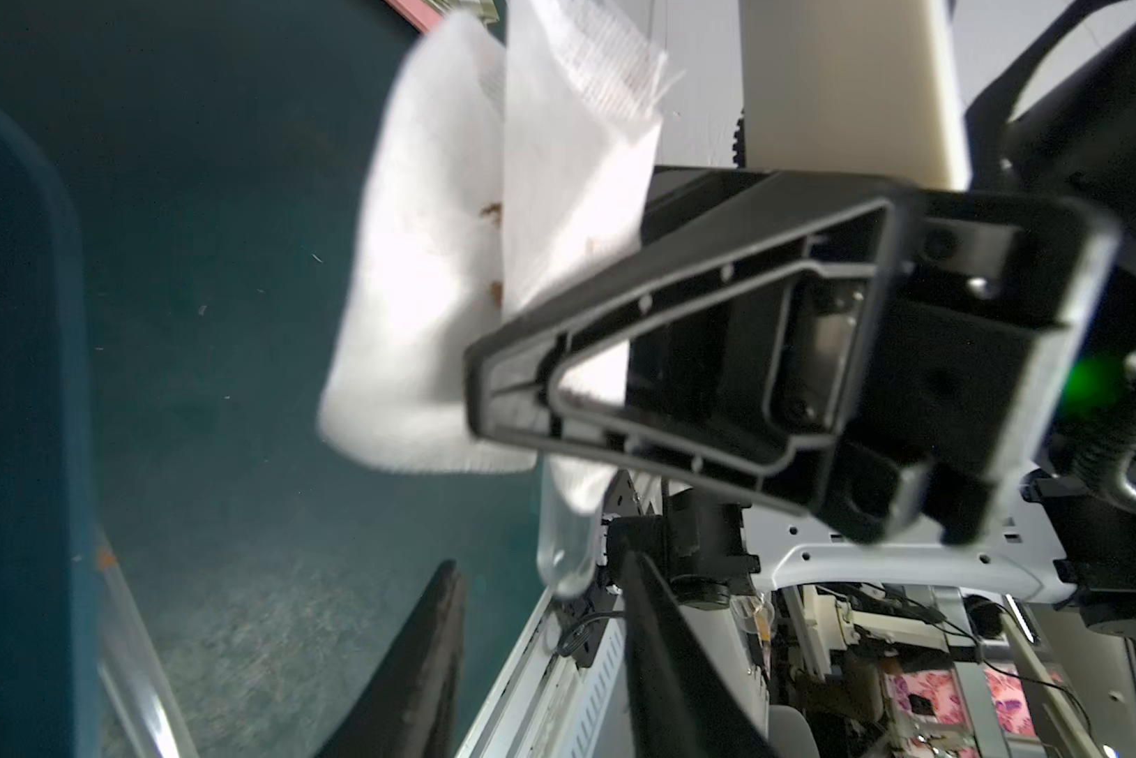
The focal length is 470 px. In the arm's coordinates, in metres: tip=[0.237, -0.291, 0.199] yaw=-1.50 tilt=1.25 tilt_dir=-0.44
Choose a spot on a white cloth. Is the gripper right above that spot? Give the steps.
White cloth: pixel (510, 139)
Going straight down, the gripper lands at: (152, 599)
Error right in the image ≈ -0.052 m, ignoring height (the point only appears right of the landing spot because of the viewpoint)
Error up in the image ≈ 0.055 m
Image right, in the arm's axes = (cos(yaw), sin(yaw)) = (cos(-1.50), sin(-1.50)) = (0.071, -0.997)
Image up, in the arm's axes = (-sin(yaw), cos(yaw)) = (0.997, 0.071)
Move = error right × image right + error up × image up = -0.052 × (0.071, -0.997) + 0.055 × (0.997, 0.071) = (0.051, 0.056) m
Goal = tip + move = (0.237, -0.291) + (0.051, 0.056) = (0.288, -0.235) m
Distance to move = √(0.051² + 0.056²) = 0.076 m
Lined up (within 0.02 m)? 0.076 ≥ 0.02, so no
